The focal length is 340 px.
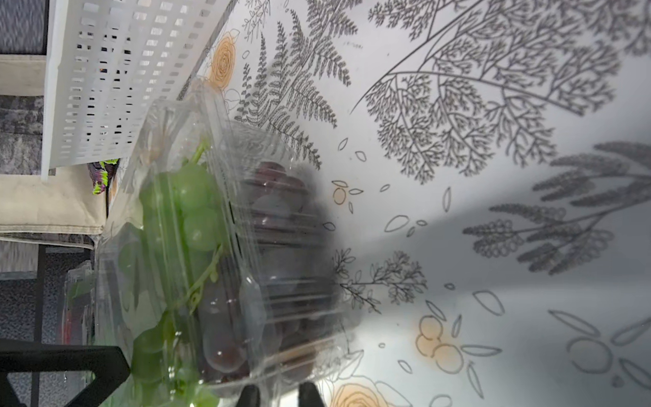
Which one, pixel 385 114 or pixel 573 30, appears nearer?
pixel 573 30

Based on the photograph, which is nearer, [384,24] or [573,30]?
[573,30]

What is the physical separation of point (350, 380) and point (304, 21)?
6.47 inches

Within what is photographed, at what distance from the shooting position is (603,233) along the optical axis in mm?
94

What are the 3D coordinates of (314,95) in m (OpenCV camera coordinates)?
(-0.007, -0.051, 0.174)

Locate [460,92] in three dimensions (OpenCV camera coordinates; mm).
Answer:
(43, -34, 121)

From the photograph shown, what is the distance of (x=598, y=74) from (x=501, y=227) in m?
0.04

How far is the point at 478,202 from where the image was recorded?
0.12 m

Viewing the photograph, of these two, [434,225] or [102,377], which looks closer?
[434,225]

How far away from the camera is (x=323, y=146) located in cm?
16.6

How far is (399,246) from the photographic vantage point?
0.439ft

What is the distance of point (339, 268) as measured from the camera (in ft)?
0.51

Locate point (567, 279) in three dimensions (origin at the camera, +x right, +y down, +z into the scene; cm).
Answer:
(6.0, 1.8, 9.8)

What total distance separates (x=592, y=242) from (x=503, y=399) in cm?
4.7

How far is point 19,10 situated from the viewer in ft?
1.78

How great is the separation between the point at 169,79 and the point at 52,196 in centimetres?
44.8

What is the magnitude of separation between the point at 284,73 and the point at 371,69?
6.4cm

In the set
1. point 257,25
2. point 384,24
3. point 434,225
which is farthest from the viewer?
point 257,25

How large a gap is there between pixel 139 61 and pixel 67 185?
1.493ft

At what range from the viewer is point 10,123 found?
53.2 centimetres

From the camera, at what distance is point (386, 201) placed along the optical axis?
139 millimetres

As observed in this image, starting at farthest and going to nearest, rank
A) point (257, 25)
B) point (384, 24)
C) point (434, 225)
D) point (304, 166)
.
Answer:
point (257, 25) → point (304, 166) → point (384, 24) → point (434, 225)

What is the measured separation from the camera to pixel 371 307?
0.14m
